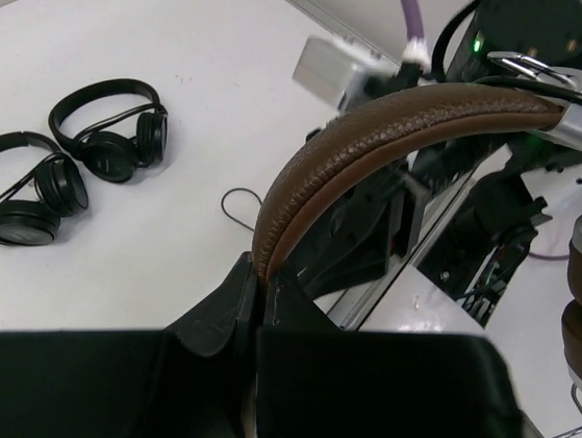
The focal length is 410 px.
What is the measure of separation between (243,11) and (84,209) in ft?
1.56

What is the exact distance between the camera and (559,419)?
510mm

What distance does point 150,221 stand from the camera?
52.4 cm

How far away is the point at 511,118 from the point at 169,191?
49.4 centimetres

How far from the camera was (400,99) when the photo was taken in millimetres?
107

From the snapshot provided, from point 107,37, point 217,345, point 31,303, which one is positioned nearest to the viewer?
point 217,345

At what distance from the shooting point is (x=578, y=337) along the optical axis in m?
0.16

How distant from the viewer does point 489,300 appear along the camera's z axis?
567mm

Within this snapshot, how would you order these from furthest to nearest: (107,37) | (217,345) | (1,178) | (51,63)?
1. (107,37)
2. (51,63)
3. (1,178)
4. (217,345)

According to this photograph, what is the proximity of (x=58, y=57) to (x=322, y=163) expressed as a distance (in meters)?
0.66

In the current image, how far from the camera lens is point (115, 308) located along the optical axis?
0.47 metres

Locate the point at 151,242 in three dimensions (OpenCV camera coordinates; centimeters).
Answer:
(-17.6, 3.0, 51.2)

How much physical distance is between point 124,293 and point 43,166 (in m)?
0.17

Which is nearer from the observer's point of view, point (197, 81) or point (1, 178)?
point (1, 178)

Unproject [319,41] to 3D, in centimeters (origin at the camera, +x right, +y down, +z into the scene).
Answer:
(1.4, -8.8, 20.2)

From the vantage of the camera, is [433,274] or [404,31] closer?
[433,274]

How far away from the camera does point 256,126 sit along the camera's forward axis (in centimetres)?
62.8

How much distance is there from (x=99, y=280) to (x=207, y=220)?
150 millimetres

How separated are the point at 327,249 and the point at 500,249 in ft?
1.46

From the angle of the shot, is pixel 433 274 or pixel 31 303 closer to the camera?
pixel 31 303

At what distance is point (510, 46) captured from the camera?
0.20m

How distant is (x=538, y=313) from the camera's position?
573mm

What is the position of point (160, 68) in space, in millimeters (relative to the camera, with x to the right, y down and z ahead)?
(-207, -239, 643)
